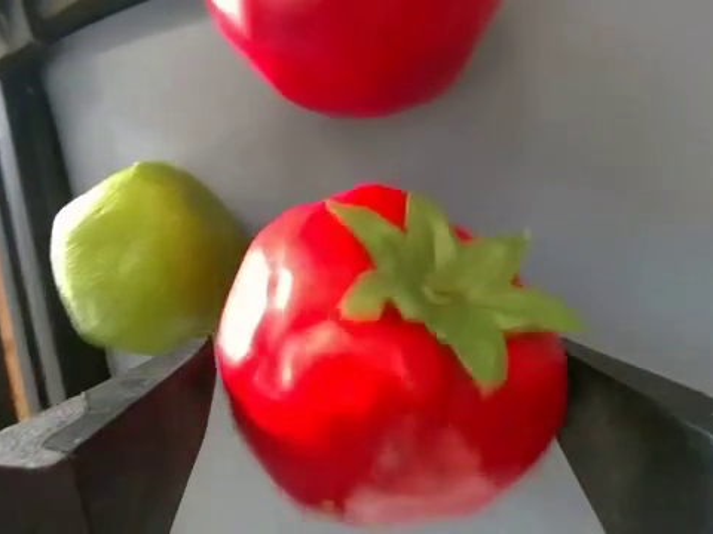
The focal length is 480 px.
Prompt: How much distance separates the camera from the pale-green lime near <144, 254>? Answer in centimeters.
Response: 11.4

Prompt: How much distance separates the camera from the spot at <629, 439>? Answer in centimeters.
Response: 7.9

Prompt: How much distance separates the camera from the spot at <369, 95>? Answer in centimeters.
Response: 10.1

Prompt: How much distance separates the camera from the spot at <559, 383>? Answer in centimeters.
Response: 8.6

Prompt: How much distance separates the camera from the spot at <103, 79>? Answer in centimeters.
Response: 16.5

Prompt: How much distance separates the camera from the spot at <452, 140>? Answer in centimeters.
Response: 13.0

